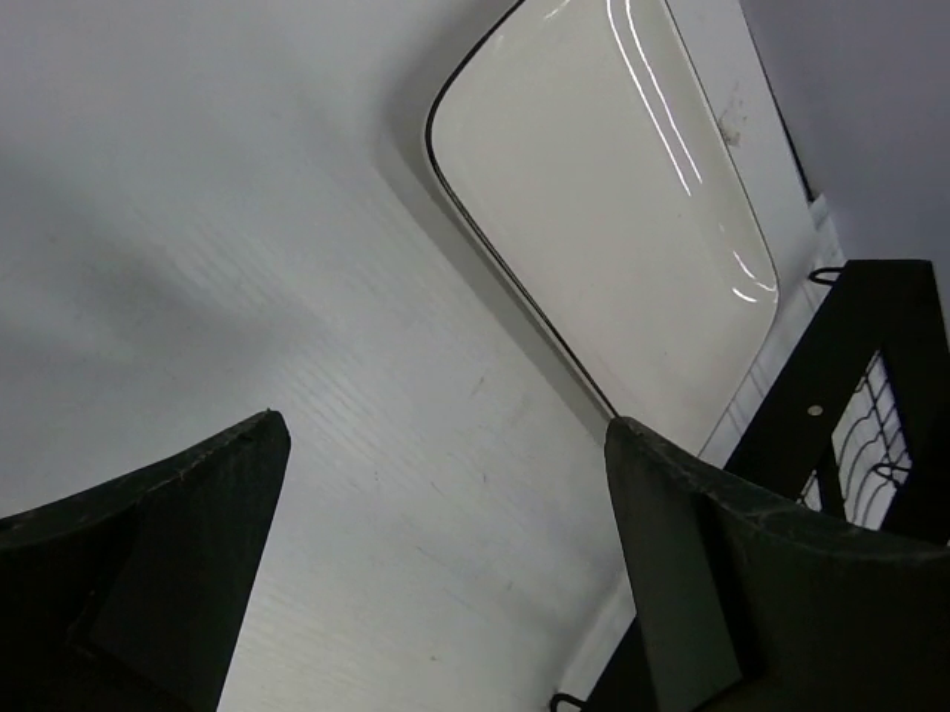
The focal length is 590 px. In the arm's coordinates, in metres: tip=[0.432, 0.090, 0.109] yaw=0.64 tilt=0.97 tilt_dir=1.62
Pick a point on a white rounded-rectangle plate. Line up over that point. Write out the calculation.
White rounded-rectangle plate: pixel (579, 155)
Going straight down, the gripper lands at: (297, 381)
Error right in the picture: about 0.147 m
Error up in the picture: about 0.102 m
Picture right, in the arm's axes = (cos(yaw), sin(yaw)) = (cos(0.64), sin(0.64)) = (0.802, 0.597)
Picture up, in the arm's axes = (-sin(yaw), cos(yaw)) = (-0.597, 0.802)
Move = error right * picture right + error up * picture up = 0.147 * (0.802, 0.597) + 0.102 * (-0.597, 0.802) = (0.057, 0.170) m
Goal = tip + move = (0.432, 0.090) + (0.057, 0.170) = (0.489, 0.260) m
Length of the move = sqrt(0.057^2 + 0.170^2) = 0.179 m
Lined up before the move (within 0.02 m)? 0.179 >= 0.02, so no
